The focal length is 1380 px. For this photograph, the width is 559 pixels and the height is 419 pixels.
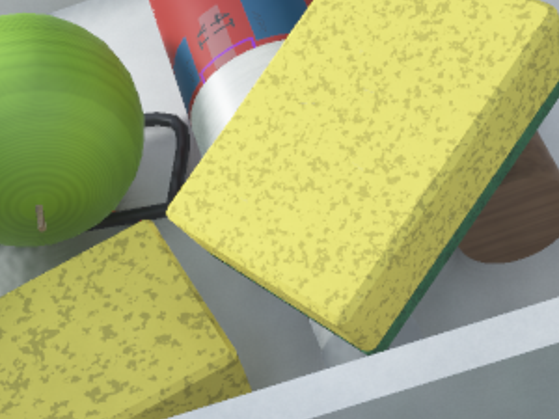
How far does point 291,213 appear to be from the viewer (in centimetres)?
38.8

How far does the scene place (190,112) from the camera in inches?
18.38

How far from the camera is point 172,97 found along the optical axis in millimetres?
541

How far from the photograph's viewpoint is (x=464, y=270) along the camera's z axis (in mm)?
457

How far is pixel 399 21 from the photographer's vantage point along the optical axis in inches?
15.72

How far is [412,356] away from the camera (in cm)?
35.2

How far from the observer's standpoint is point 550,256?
17.88 inches

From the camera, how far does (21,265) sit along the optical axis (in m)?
0.50

